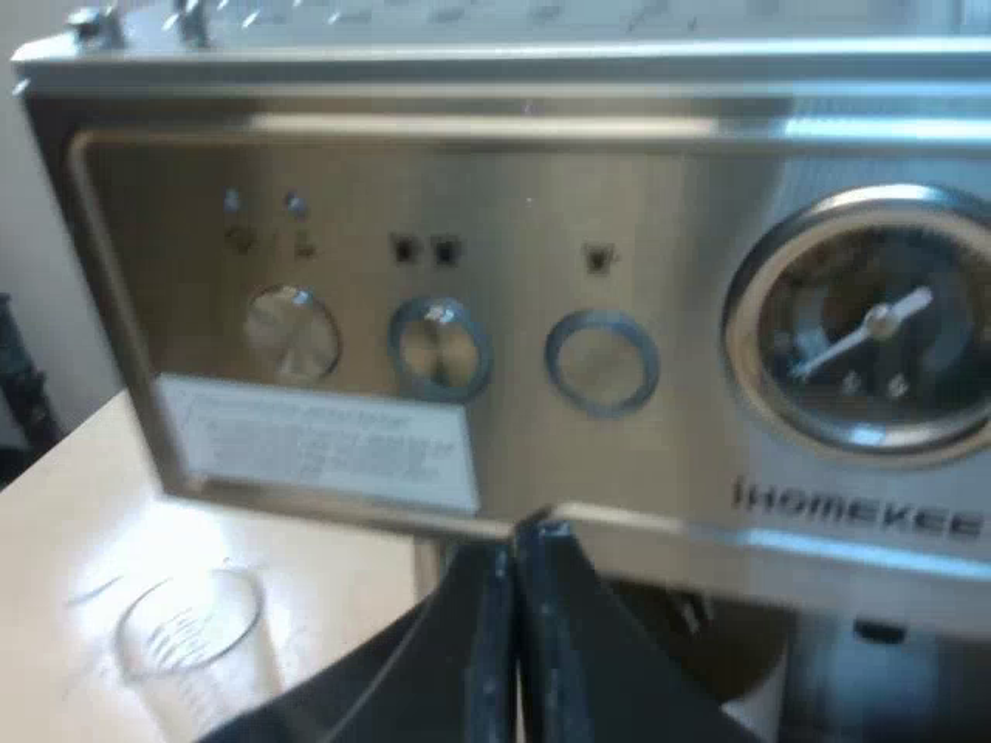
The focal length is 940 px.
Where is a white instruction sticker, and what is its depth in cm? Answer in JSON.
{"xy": [397, 449], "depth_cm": 18.8}
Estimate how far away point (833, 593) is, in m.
0.171
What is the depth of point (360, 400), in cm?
18.4
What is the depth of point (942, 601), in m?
0.164
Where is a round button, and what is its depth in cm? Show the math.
Position in the image: (604, 364)
Edges: (562, 320), (643, 401)
Size in the image = √((643 - 562)² + (401 - 320)²) = 115 px
Actual size ≈ 2.0 cm
Depth = focal length × actual size / size in the image = 940 × 2.0 / 115 = 16.3 cm
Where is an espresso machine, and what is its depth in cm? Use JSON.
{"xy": [449, 271], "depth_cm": 16.2}
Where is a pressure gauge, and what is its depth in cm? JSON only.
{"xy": [858, 310], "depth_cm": 14.5}
